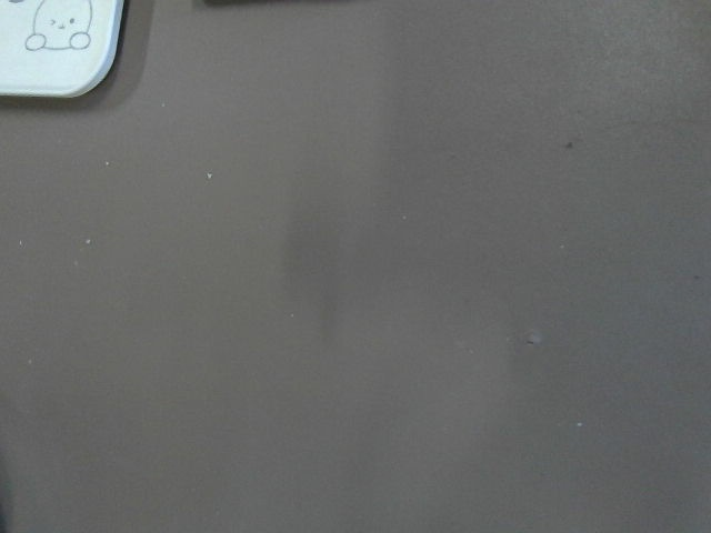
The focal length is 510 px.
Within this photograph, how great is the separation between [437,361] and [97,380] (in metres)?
0.218

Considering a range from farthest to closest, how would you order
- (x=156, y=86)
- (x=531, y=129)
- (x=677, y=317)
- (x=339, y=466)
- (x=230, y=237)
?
(x=156, y=86)
(x=230, y=237)
(x=339, y=466)
(x=531, y=129)
(x=677, y=317)

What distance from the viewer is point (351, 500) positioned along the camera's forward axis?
0.267m

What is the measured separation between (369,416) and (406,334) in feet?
0.155

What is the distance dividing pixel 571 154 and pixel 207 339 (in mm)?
221

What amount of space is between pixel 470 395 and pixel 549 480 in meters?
0.051

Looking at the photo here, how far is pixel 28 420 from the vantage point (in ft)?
1.125

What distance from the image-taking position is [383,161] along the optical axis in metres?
0.274

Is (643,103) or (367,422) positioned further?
(367,422)

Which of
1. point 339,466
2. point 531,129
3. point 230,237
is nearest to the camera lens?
point 531,129

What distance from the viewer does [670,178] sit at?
230 millimetres

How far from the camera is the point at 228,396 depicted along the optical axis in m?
0.295

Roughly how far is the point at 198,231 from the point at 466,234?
15.9 cm

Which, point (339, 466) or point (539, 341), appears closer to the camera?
point (539, 341)

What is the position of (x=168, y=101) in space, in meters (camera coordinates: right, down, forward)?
(-0.118, -0.103, 0.322)

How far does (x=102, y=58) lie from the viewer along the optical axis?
329mm

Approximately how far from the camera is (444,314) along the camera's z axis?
25.8 cm

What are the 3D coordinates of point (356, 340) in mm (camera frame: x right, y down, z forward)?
(0, 40, 272)

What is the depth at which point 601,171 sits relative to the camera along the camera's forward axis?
0.239 m

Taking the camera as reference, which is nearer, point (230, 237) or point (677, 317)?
point (677, 317)

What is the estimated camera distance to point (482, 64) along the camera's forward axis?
0.853ft

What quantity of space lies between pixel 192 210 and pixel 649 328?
0.252m

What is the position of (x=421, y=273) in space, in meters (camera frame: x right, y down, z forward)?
(0.033, 0.005, 0.263)
